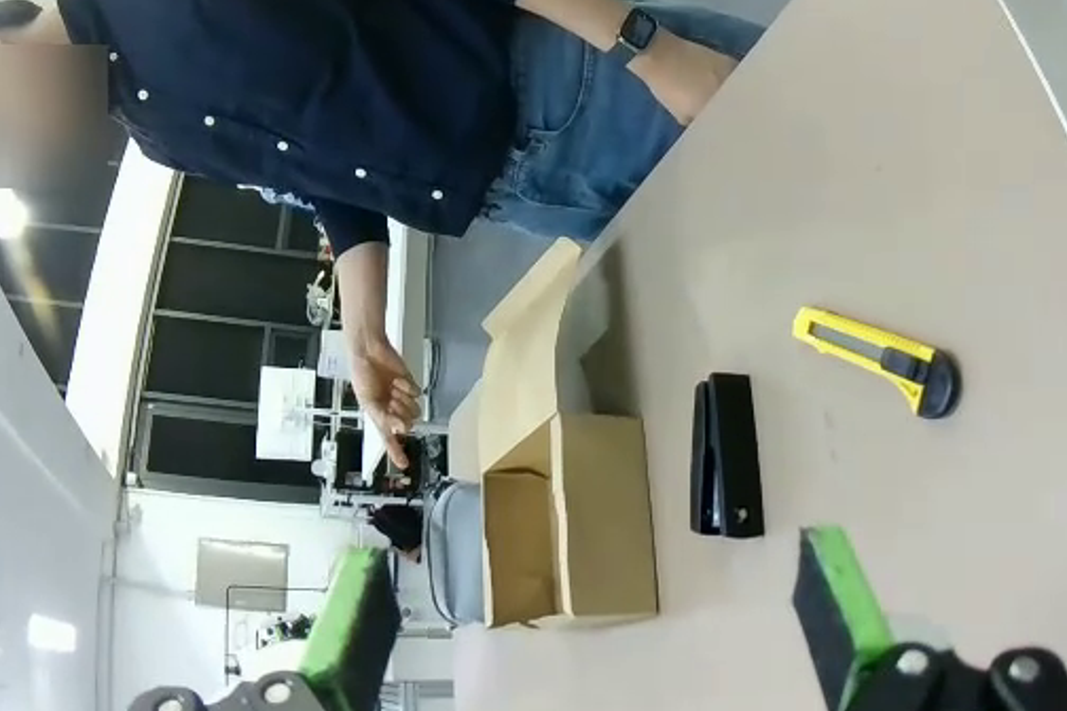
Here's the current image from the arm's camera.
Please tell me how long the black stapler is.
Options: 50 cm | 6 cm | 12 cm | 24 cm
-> 12 cm
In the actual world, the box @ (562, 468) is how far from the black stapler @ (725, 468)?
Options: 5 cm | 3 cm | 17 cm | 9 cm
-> 17 cm
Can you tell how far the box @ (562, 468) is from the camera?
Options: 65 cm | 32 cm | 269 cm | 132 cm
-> 65 cm
